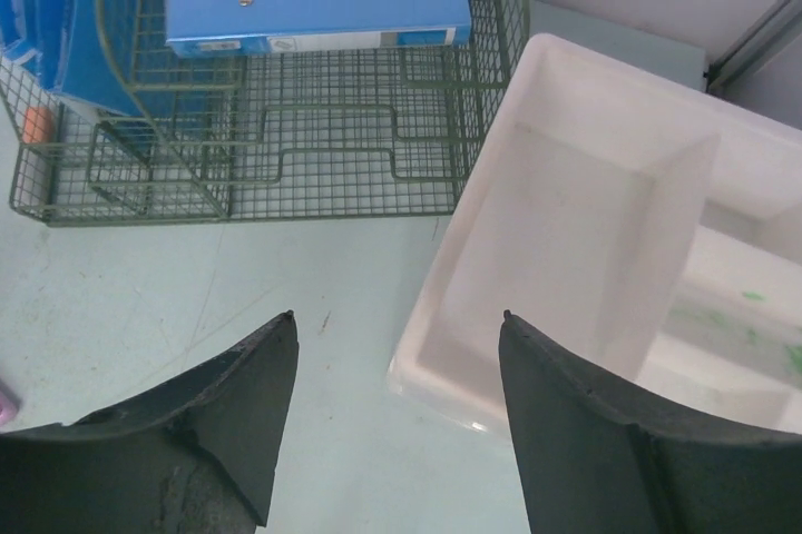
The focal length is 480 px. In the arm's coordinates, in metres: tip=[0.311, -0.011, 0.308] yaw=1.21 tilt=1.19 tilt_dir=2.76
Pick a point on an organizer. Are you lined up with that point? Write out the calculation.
Organizer: pixel (311, 134)
Spot straight below the gripper: (390, 350)
Offset right in the picture: about -0.077 m
Offset up in the picture: about 0.250 m
Picture right, in the arm's axes = (cos(yaw), sin(yaw)) = (cos(1.21), sin(1.21)) = (0.353, 0.936)
Picture up, in the arm's axes = (-sin(yaw), cos(yaw)) = (-0.936, 0.353)
Move = offset right * picture right + offset up * picture up = -0.077 * (0.353, 0.936) + 0.250 * (-0.936, 0.353) = (-0.261, 0.016) m
New position = tip + move = (0.311, -0.011) + (-0.261, 0.016) = (0.050, 0.005) m
Length of the move = sqrt((-0.261)^2 + 0.016^2) = 0.261 m
Lined up (within 0.02 m)? 0.261 >= 0.02, so no
